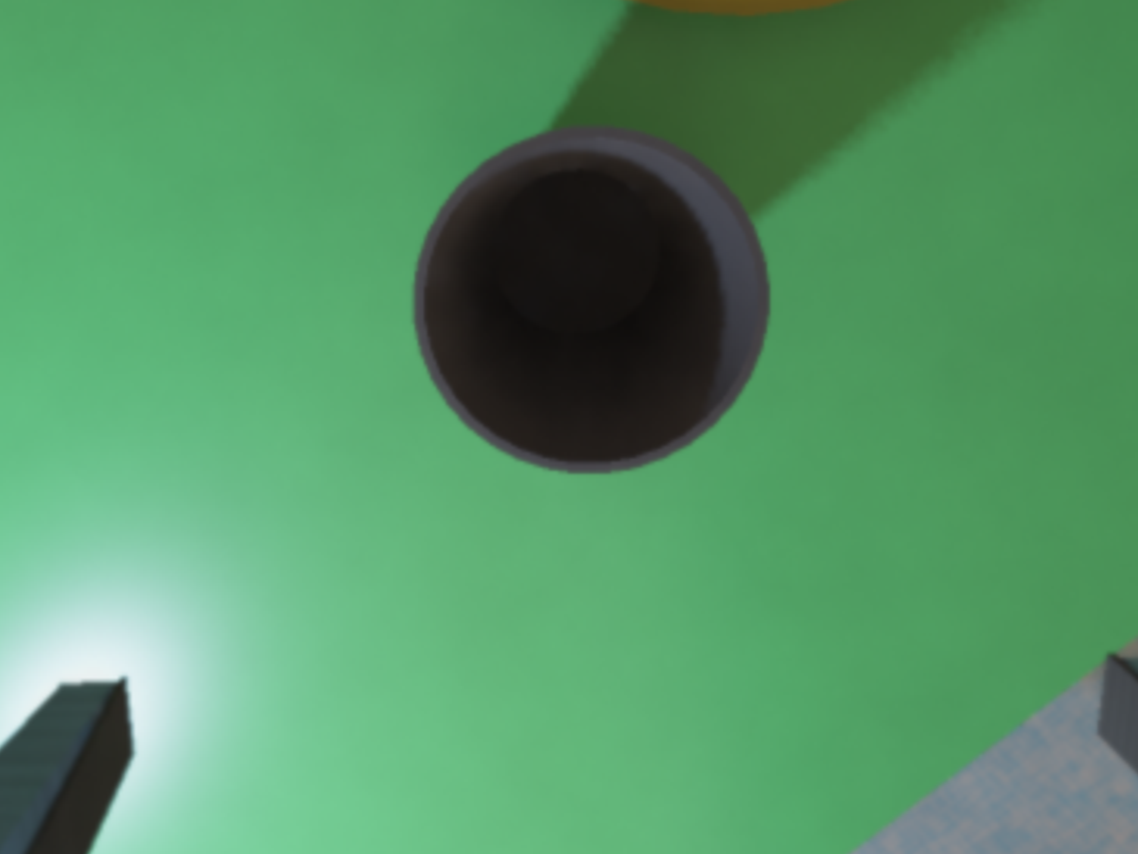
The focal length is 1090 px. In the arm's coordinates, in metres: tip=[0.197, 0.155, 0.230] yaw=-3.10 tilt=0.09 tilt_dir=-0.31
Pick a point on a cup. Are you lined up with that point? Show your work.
Cup: pixel (590, 300)
Going straight down, the gripper lands at: (561, 280)
Gap right in the picture ≈ 0.010 m
Gap up in the picture ≈ -0.007 m
Picture right, in the arm's axes = (cos(yaw), sin(yaw)) = (cos(-3.10), sin(-3.10)) = (-0.999, -0.042)
Picture up, in the arm's axes = (-sin(yaw), cos(yaw)) = (0.042, -0.999)
Move = gap right * picture right + gap up * picture up = 0.010 * (-0.999, -0.042) + (-0.007) * (0.042, -0.999) = (-0.010, 0.007) m
Target = tip + move = (0.197, 0.155) + (-0.010, 0.007) = (0.187, 0.162) m
Length of the move = sqrt((-0.010)^2 + 0.007^2) = 0.012 m
Lined up (within 0.02 m)? 0.012 < 0.02, so yes
